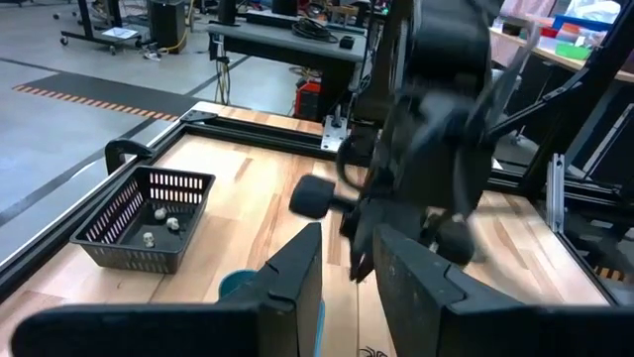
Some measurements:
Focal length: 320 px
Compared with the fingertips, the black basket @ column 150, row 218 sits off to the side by 0.24 m left.
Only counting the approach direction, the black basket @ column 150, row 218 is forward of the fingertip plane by 0.29 m.
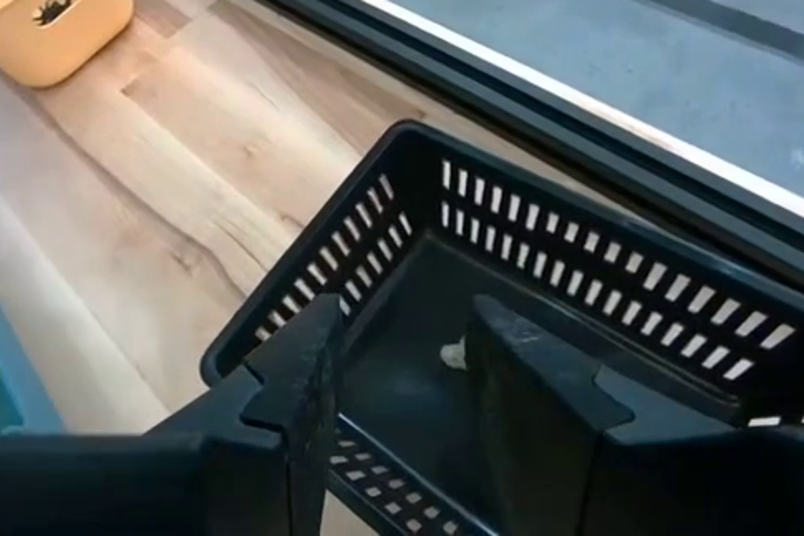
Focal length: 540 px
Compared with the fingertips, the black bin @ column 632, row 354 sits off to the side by 0.08 m right.
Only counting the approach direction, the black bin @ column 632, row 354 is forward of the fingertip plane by 0.07 m.
